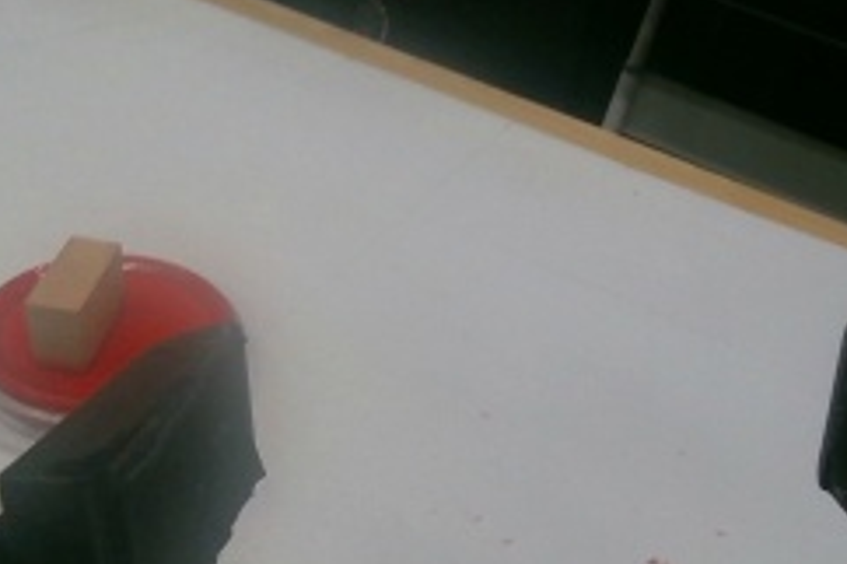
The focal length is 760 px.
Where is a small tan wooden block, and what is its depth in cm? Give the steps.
Position in the image: (75, 299)
Endpoints: (43, 364), (104, 242)
Apparent size = sqrt((104 - 43)^2 + (364 - 242)^2) = 136 px
True size: about 4.0 cm
Distance from the camera = focal length * true size / apparent size = 760 * 4.0 / 136 = 22.4 cm
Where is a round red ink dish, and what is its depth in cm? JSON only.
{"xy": [173, 303], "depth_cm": 25.3}
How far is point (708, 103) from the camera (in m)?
1.621
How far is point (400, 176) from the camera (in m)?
0.392
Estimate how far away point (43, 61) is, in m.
0.399
